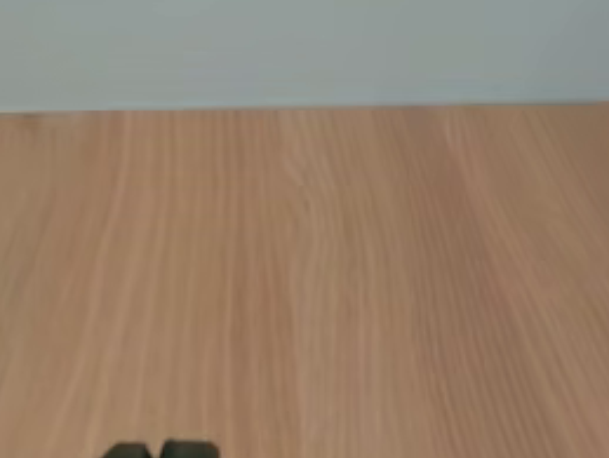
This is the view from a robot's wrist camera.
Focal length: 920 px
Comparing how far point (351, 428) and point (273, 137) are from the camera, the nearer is point (351, 428).
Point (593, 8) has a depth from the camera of 469mm.
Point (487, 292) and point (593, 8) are 191mm apart.
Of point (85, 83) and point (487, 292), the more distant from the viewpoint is point (85, 83).
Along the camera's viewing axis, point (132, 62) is 468mm out.
